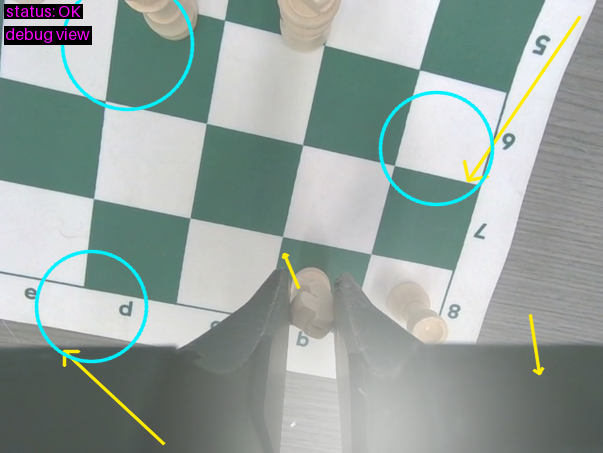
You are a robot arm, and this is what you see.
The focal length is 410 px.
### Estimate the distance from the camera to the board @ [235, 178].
The board @ [235, 178] appears at a camera distance of 15.9 cm.

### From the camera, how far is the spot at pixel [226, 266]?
Judging by eye, the spot at pixel [226, 266] is 16.7 cm from the camera.

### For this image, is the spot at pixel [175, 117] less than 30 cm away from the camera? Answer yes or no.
Yes.

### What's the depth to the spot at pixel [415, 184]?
The estimated depth of the spot at pixel [415, 184] from the camera is 16.2 cm.

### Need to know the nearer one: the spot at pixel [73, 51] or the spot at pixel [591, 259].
Of the spot at pixel [73, 51] and the spot at pixel [591, 259], the lower depth value goes to the spot at pixel [73, 51].

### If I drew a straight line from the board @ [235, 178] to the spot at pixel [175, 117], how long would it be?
The board @ [235, 178] and the spot at pixel [175, 117] sit about 3.1 cm from each other.

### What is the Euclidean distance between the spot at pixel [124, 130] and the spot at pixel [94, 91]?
The distance of the spot at pixel [124, 130] from the spot at pixel [94, 91] is about 1.7 cm.

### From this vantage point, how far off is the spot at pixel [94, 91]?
Judging by eye, the spot at pixel [94, 91] is 15.1 cm from the camera.

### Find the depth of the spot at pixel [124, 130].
Seen from the camera, the spot at pixel [124, 130] lies at a depth of 15.4 cm.

